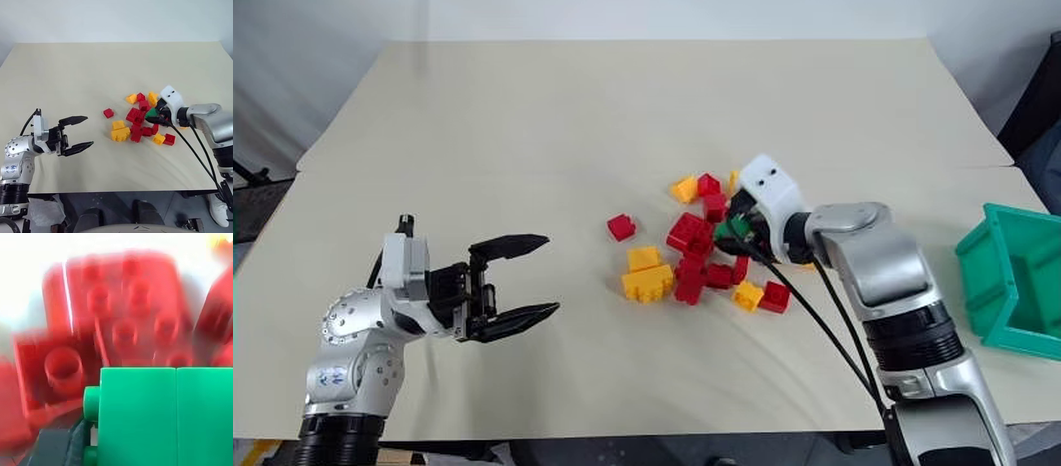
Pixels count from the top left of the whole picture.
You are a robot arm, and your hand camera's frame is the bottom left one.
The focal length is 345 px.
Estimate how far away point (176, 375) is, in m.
0.091
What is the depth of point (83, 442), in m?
0.089
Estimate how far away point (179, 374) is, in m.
0.091
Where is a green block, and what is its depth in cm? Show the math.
Pixel: (172, 429)
Edges: (98, 433), (175, 432)
Size in the image = sqrt((175 - 98)^2 + (433 - 432)^2) = 77 px
True size: about 1.9 cm
Distance = focal length * true size / size in the image = 345 * 1.9 / 77 = 8.5 cm
